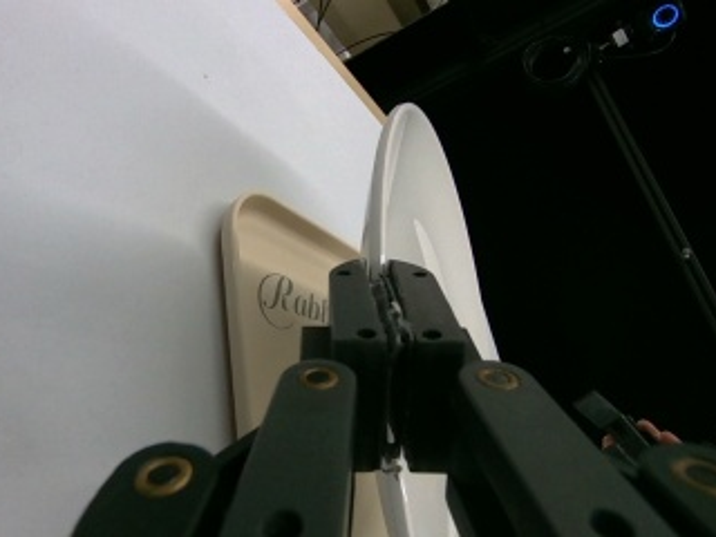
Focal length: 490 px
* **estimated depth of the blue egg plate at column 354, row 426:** not visible
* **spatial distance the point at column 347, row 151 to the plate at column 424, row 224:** 21.6 cm
